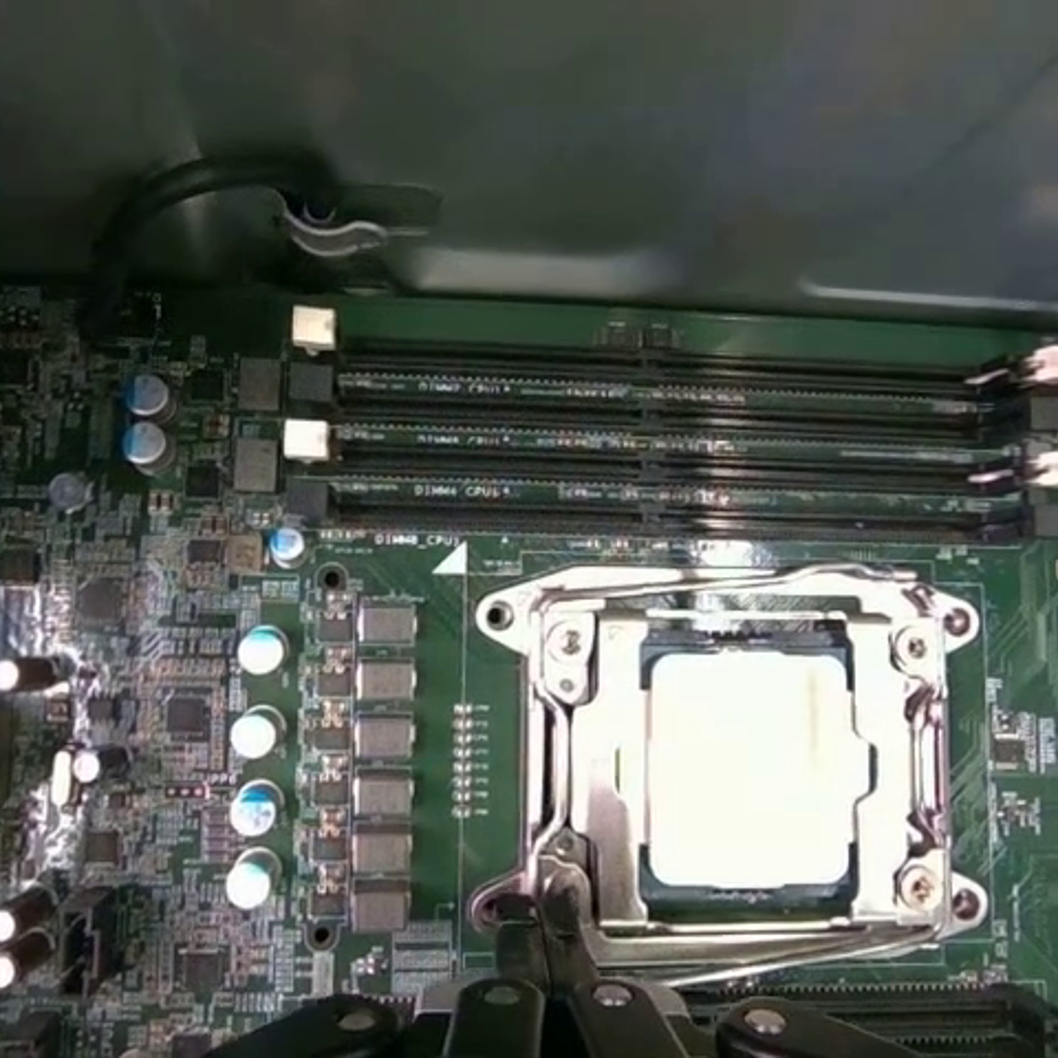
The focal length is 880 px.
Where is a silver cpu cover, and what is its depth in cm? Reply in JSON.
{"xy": [735, 803], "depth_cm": 16.2}
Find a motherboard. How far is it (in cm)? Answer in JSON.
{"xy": [382, 616], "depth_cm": 16.2}
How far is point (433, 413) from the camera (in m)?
0.170
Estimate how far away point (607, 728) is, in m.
0.163
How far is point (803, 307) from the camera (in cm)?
17.9
